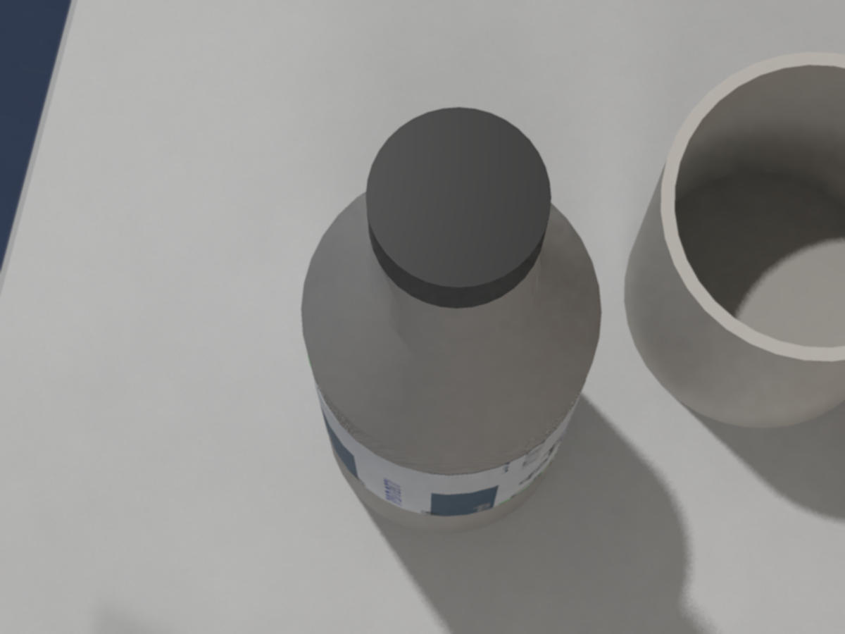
Relative to the camera, point (743, 59) is deeper than point (472, 119) by 10 inches.
In camera coordinates, the bottle at (450, 324) has a depth of 16 inches.
Straight-line distance, point (743, 59) to the bottle at (450, 324): 10 inches.
Judging by eye, point (794, 117) is 23 inches from the camera.
